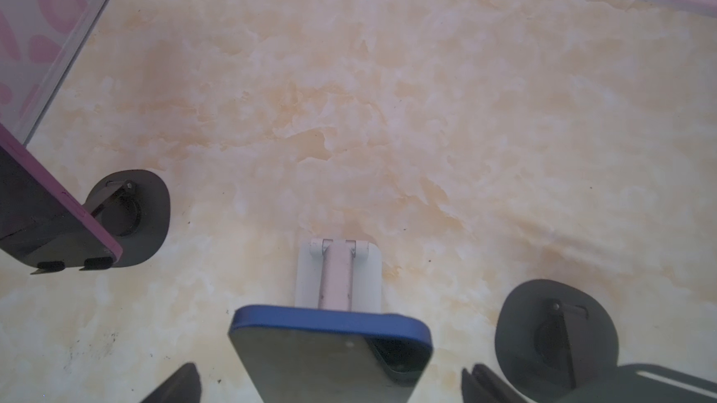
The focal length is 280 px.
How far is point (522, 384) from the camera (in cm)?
20.0
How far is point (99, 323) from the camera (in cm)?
23.3
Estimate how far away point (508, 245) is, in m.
0.220
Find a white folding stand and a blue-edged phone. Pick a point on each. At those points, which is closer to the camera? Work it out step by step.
White folding stand: pixel (339, 267), depth ≈ 19.1 cm
Blue-edged phone: pixel (334, 367), depth ≈ 10.6 cm
Comparison: 10.6 < 19.1
Closer: blue-edged phone
